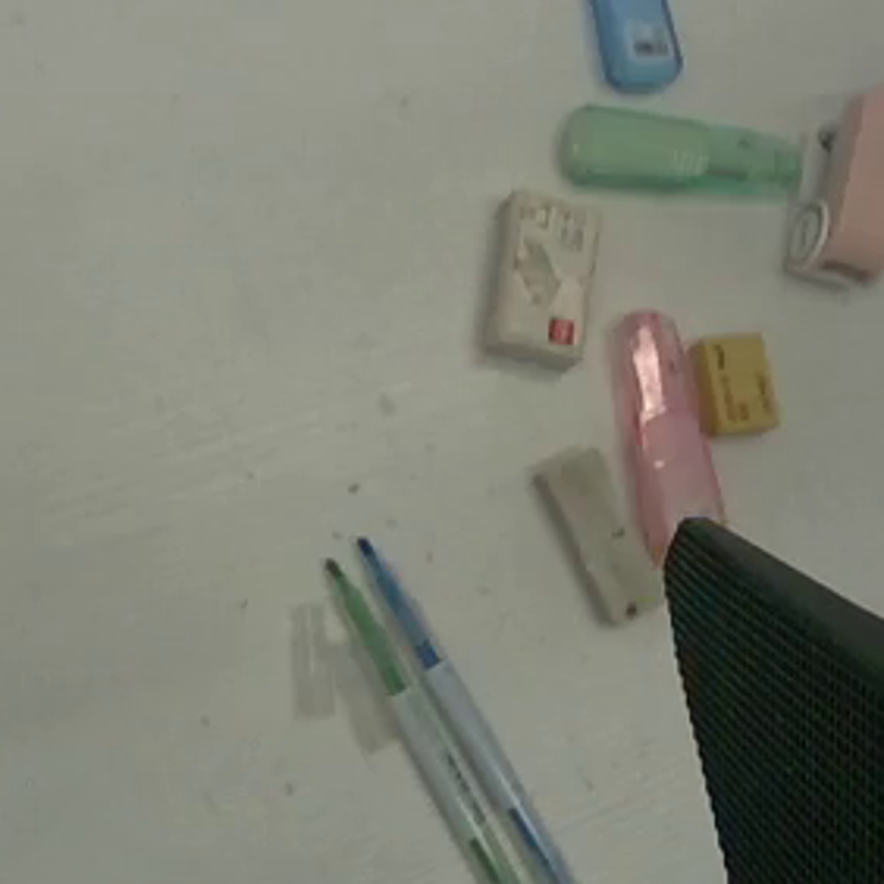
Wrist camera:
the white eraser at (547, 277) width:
0.032 m
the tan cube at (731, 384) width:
0.027 m
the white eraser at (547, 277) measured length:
0.055 m
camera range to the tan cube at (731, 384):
0.402 m
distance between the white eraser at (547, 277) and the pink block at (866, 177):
0.112 m
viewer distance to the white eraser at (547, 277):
0.394 m
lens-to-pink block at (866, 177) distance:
0.400 m
